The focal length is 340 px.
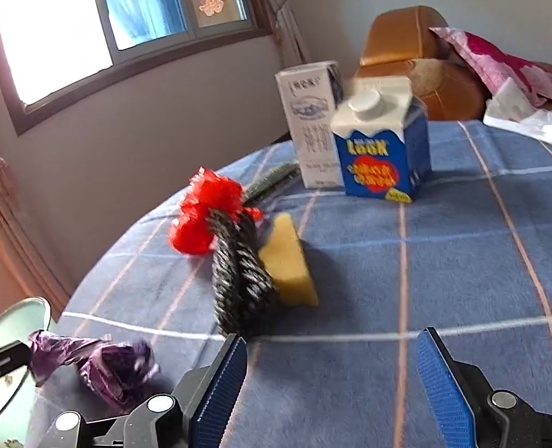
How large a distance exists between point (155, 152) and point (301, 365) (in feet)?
4.913

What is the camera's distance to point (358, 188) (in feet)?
1.019

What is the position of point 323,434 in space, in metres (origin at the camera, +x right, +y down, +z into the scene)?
(0.019, 0.098, 0.135)

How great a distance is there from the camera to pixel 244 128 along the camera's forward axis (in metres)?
2.003

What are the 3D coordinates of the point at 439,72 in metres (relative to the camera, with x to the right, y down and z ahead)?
(0.506, -0.506, 0.926)

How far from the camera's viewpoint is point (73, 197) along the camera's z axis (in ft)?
3.795

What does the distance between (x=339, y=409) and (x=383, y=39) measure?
1.354 metres

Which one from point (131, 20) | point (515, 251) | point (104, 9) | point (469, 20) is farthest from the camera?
point (469, 20)

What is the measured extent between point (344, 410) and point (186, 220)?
202 millimetres

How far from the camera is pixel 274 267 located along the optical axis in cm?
21.4

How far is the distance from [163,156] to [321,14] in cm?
159.6

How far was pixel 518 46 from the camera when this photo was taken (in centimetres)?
159.4

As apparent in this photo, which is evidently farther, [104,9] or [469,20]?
[469,20]

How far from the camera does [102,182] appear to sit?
1.270 metres

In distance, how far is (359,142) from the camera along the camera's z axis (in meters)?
0.284

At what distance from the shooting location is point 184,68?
61.93 inches

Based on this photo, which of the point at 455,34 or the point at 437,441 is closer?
the point at 437,441

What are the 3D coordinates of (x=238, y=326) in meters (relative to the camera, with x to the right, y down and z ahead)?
(-0.023, 0.060, 0.194)

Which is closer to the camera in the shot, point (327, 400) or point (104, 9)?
point (327, 400)

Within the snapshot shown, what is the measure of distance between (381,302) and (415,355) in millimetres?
46

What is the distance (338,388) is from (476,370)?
94mm

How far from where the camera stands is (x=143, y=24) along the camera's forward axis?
1.406 m

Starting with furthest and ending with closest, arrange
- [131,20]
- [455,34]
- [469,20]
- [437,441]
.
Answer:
[469,20], [131,20], [455,34], [437,441]
